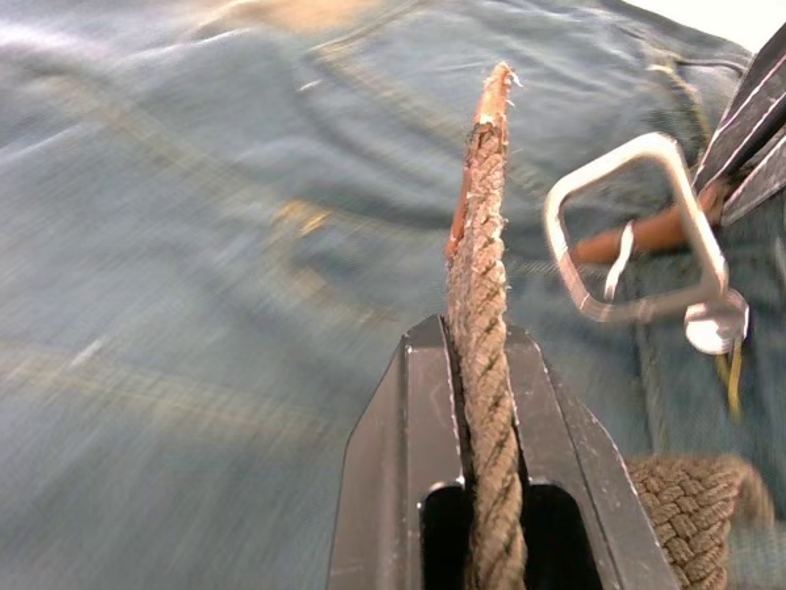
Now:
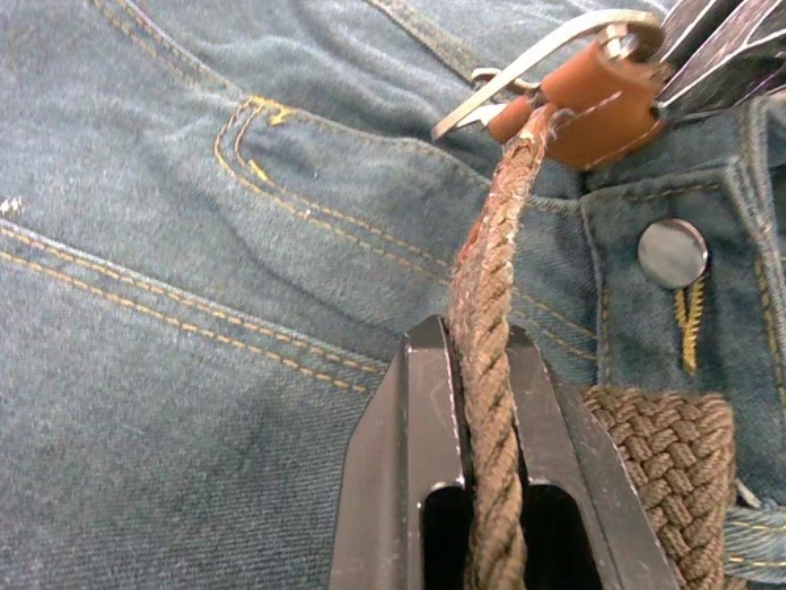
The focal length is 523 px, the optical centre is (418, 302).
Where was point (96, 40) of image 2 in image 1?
[131, 164]
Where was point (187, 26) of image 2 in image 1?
[211, 140]
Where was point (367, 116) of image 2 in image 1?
[394, 213]
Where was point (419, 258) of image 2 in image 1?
hidden
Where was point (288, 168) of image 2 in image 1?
[335, 275]
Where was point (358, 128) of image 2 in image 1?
[388, 226]
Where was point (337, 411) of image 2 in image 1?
hidden
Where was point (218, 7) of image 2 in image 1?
[235, 115]
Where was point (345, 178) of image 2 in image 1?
[387, 278]
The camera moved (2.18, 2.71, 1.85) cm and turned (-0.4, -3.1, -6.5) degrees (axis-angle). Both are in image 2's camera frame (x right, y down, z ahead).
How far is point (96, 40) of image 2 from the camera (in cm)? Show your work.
Same point in image 1: (131, 164)
Lens distortion: small
With the camera's turn undone = (131, 164) rotated by (0.4, 3.1, 6.5) degrees = (183, 135)
Parallax in y = 135 − 40 = 95 px
Pixels from centre = 135 − 302 = -167 px
Depth = (focal length × move down − pixels from centre × move ahead) / parallax = (523 × 2.71 − (-167) × 1.85) / 95 = (1417.33 − (-308.95)) / 95 = 1726.28 / 95 = 18.2 cm
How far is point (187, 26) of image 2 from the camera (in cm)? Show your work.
Same point in image 1: (211, 140)
Lens distortion: small
With the camera's turn undone = (211, 140) rotated by (0.4, 3.1, 6.5) degrees = (262, 119)
Parallax in y = 119 − 26 = 93 px
Pixels from centre = 119 − 302 = -183 px
Depth = (focal length × move down − pixels from centre × move ahead) / parallax = (523 × 2.71 − (-183) × 1.85) / 93 = (1417.33 − (-338.55)) / 93 = 1755.88 / 93 = 18.9 cm
